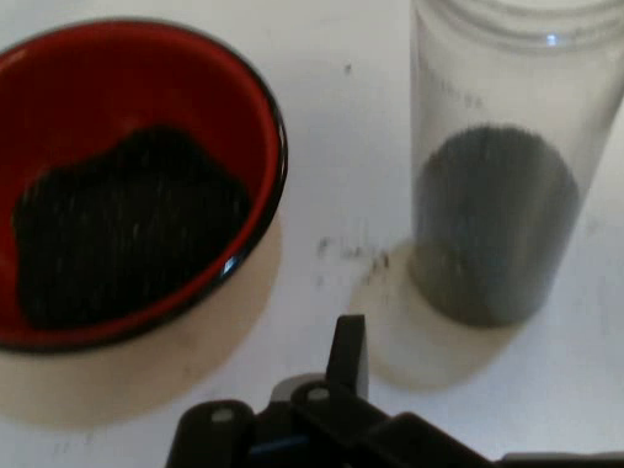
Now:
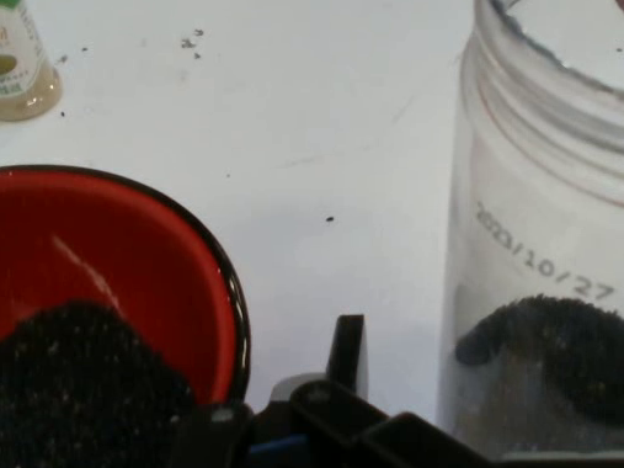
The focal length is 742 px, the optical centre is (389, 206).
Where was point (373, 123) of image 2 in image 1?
out of view
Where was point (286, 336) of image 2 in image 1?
[314, 158]
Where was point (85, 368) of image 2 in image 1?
[171, 172]
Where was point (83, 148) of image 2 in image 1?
[153, 4]
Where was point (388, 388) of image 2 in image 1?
[388, 197]
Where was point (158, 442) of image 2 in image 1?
[225, 221]
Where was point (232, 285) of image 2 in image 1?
[275, 114]
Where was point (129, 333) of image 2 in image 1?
[200, 149]
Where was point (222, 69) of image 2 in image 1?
out of view
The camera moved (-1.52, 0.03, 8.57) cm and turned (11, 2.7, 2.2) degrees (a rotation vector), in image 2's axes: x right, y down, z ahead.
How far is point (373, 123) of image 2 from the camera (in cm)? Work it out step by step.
Match in image 1: out of view, so can't triangulate
Estimated depth ~ 35.0 cm
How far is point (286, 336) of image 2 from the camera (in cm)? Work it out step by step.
Match in image 1: (314, 158)
Lens distortion: small
With the camera's turn undone = (314, 158) rotated by (-11, -2.7, -2.2) degrees = (279, 305)
Disparity in y = 305 - 336 = -31 px
Pixels from centre = 305 - 206 = 99 px
Depth = (focal length * move down - pixels from centre * move ahead) / disparity = (742 * 0.03 - 99 * 8.57) / (-31) = (22.26 - 848.43) / (-31) = -826.17 / (-31) = 26.7 cm
